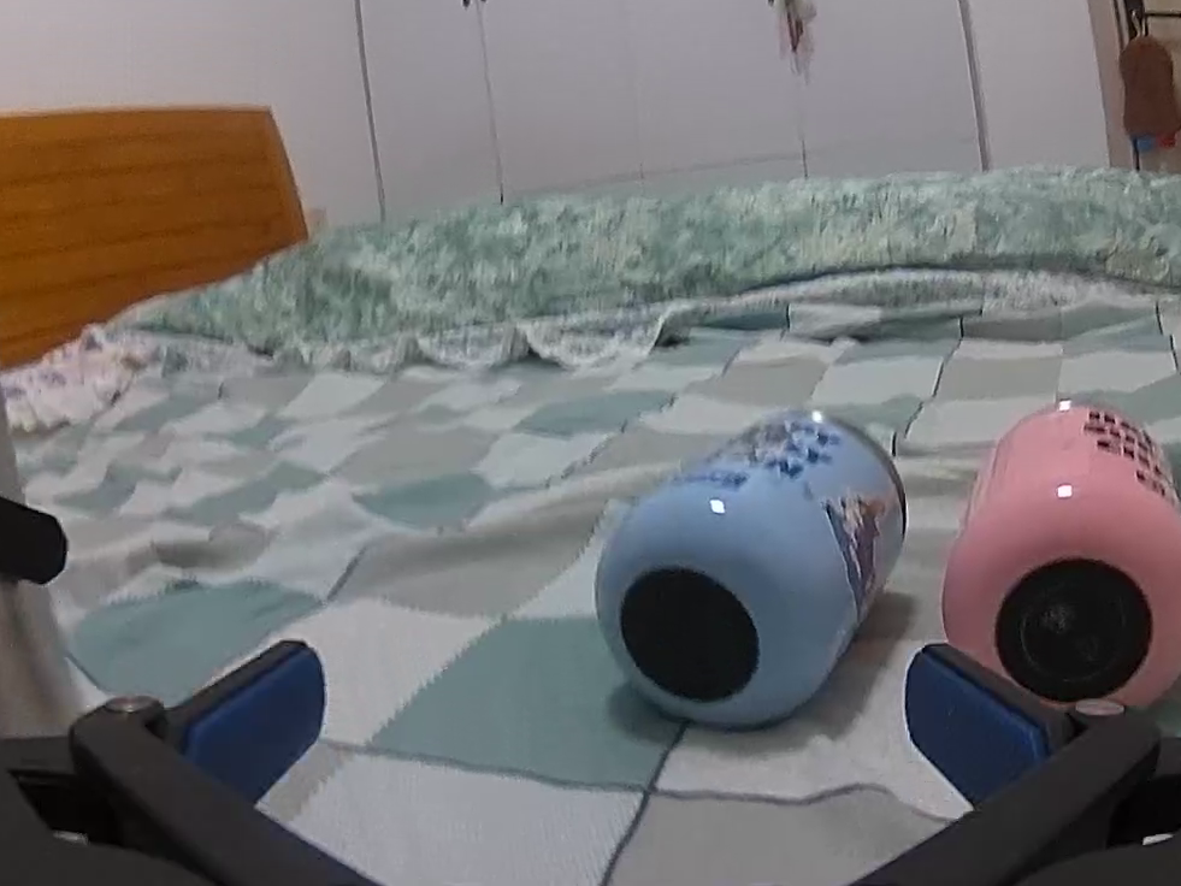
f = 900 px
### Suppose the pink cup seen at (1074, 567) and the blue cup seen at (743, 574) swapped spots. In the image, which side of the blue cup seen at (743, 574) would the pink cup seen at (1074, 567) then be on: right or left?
left

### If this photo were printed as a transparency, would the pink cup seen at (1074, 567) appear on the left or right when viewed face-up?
right

